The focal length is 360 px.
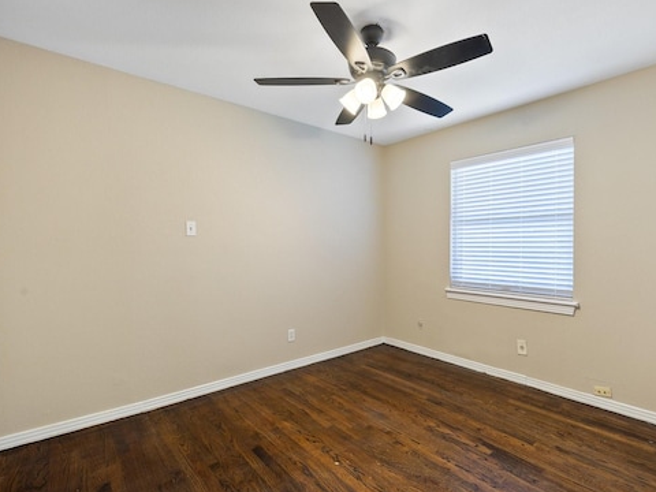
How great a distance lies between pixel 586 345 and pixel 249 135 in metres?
3.30

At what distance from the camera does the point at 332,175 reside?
12.7 feet

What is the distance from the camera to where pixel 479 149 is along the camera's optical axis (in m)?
3.30

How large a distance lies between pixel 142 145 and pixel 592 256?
137 inches

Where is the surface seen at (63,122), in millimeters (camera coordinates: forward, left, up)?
(2520, 1703, 809)

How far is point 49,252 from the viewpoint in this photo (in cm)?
248

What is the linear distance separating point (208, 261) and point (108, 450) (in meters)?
1.40

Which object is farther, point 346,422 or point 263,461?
point 346,422

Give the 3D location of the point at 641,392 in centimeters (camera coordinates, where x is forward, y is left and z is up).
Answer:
(225, -219, -102)

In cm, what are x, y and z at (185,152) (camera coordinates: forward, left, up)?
(299, 112, 75)

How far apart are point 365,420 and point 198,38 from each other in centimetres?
269

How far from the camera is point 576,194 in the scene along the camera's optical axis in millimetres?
2598

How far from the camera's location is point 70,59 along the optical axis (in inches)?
99.7

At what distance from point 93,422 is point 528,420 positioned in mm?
2985

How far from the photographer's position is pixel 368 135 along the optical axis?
3980 mm

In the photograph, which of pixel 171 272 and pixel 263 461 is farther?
pixel 171 272

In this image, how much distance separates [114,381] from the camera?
2.70 m

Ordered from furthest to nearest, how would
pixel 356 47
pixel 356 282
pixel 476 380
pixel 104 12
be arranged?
1. pixel 356 282
2. pixel 476 380
3. pixel 104 12
4. pixel 356 47

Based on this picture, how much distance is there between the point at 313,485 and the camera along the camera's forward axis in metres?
1.85

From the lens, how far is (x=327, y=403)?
9.10 ft

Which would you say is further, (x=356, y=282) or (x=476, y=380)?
(x=356, y=282)

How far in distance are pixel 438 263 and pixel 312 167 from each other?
168cm

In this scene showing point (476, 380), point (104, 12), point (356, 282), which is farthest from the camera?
point (356, 282)
